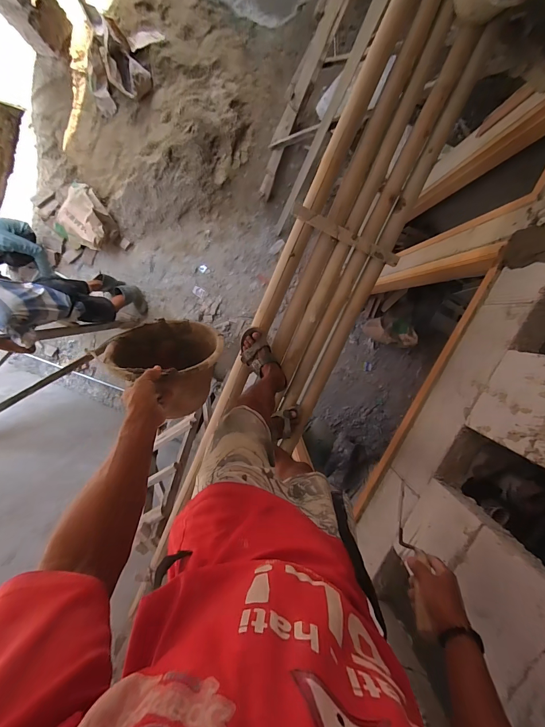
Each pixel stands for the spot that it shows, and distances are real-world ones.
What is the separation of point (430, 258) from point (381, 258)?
1.975 feet

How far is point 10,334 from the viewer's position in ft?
5.729

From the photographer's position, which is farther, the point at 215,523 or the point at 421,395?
the point at 421,395

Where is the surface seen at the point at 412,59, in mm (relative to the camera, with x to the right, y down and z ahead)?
(505, -1098, 1157)

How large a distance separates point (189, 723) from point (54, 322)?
2.402 metres

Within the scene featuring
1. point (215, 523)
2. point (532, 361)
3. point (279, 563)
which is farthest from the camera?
point (532, 361)

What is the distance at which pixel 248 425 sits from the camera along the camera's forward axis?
26.89 inches

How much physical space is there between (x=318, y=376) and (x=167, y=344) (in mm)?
664

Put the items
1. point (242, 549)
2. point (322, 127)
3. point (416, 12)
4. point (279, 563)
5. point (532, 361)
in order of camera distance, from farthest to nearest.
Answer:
point (322, 127) → point (416, 12) → point (532, 361) → point (242, 549) → point (279, 563)

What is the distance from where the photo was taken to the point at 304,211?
44.86 inches

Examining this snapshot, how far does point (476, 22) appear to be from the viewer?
108.5cm

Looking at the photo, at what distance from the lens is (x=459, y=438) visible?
0.871 meters

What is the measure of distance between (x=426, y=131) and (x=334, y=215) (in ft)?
1.519

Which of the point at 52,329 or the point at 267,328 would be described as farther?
the point at 52,329

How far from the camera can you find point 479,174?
5.753 feet

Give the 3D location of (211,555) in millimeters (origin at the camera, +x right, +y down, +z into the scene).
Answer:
(-83, 262, 438)

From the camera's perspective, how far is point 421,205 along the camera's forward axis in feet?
7.131

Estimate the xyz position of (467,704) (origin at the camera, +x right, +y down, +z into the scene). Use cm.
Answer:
(24.5, 42.7, 40.2)

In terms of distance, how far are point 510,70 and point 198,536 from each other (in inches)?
74.88

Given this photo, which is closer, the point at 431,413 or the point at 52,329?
the point at 431,413

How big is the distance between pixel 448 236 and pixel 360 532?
1354 millimetres

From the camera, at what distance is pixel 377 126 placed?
1139 millimetres

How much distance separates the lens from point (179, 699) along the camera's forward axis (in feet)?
0.604
